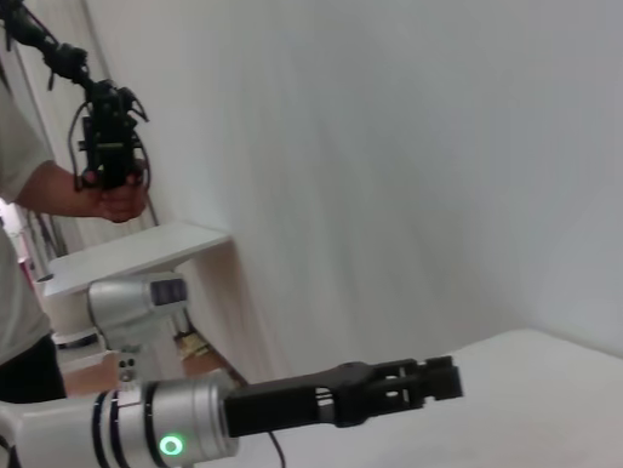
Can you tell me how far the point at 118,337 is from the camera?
46.0 cm

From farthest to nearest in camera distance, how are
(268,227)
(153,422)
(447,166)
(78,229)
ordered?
(78,229) → (268,227) → (447,166) → (153,422)

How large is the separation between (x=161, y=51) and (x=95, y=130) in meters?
1.289

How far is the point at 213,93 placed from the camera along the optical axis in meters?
1.826

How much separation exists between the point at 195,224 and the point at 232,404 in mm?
2186

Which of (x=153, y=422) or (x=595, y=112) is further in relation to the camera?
(x=595, y=112)

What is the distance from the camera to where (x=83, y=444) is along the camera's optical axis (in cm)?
45.5

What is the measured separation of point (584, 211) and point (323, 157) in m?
0.635

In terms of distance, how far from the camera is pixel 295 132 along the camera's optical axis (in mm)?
1384

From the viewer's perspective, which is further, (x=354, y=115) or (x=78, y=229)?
(x=78, y=229)

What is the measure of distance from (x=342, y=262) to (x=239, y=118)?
1.665 ft

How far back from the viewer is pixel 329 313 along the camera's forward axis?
1535 mm

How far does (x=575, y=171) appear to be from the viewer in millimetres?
712

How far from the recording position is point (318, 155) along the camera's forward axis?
1.314m

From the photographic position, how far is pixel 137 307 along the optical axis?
0.454m

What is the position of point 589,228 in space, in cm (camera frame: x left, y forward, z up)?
(-27.0, 71.9, 0.5)

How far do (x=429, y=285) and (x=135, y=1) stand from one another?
168.2 centimetres

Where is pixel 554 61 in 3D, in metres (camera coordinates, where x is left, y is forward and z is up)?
(-0.226, 0.692, 0.161)

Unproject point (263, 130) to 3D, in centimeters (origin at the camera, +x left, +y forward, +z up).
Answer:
(10.1, 155.8, 22.0)

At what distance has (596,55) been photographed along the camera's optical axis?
643 millimetres

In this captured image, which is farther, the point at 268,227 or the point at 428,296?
the point at 268,227

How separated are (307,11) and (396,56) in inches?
10.78

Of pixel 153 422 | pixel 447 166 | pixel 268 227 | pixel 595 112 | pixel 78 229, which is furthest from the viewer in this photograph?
pixel 78 229
